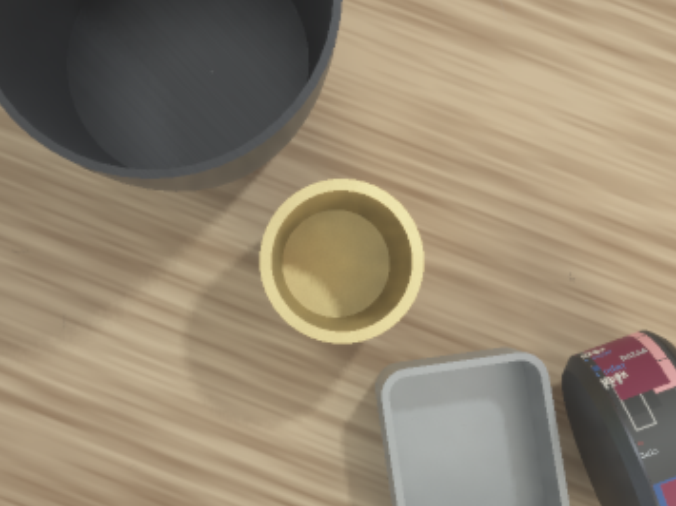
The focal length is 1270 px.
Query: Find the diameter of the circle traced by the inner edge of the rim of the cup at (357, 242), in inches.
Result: 1.9
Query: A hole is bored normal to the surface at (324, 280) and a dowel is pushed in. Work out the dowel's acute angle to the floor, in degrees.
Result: 90
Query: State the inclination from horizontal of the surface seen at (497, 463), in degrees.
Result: 0
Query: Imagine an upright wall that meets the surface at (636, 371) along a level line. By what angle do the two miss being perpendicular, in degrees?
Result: 53
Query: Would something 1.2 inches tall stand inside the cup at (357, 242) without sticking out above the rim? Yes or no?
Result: yes
